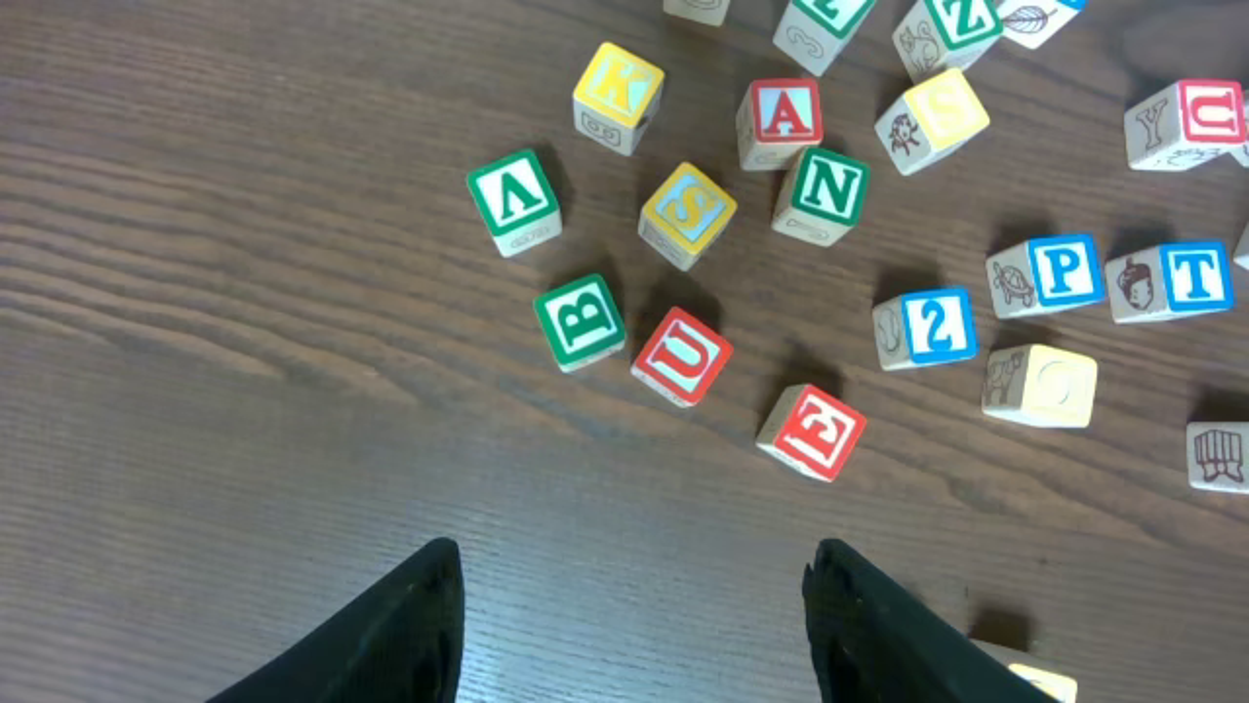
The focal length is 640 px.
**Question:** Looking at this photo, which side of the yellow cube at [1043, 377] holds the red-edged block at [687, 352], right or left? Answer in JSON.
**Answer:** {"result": "left"}

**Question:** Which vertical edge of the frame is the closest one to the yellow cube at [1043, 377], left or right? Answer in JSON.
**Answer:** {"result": "right"}

